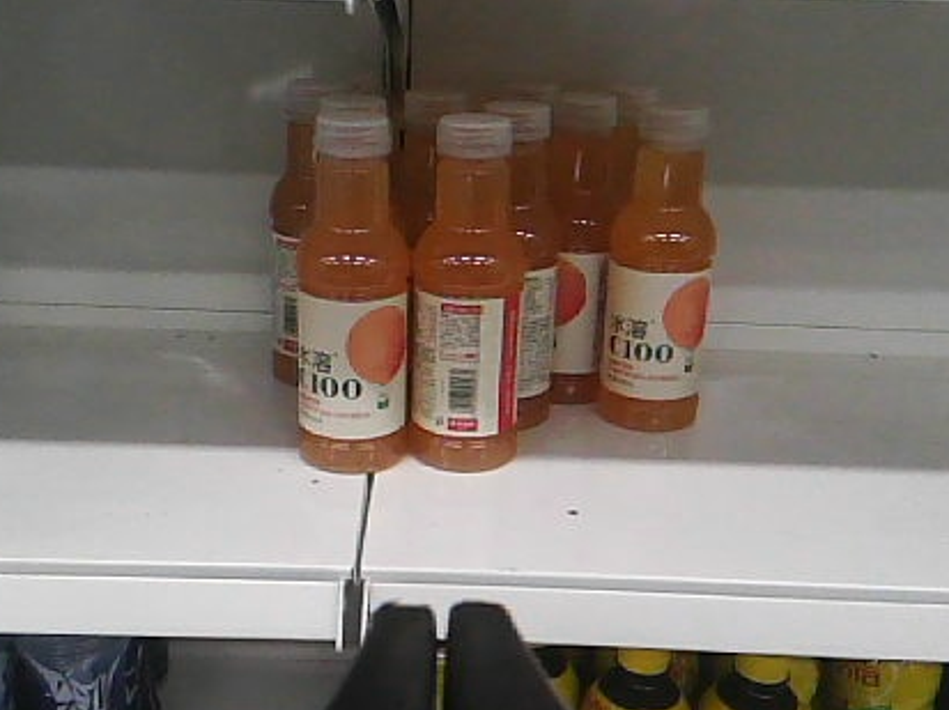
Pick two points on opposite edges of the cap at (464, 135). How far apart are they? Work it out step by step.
True size ≈ 3.8 cm
Edge pixels: (437, 135), (511, 135)
Size in pixels = 511 - 437 = 74 px
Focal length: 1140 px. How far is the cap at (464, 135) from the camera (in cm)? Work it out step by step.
Distance = focal length × true size / size in pixels = 1140 × 3.8 / 74 = 58.5 cm
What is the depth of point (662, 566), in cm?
56.2
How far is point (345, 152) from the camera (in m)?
0.586
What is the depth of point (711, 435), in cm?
70.8
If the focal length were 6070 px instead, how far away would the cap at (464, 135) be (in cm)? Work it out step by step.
Distance = focal length × true size / size in pixels = 6070 × 3.8 / 74 = 311.7 cm
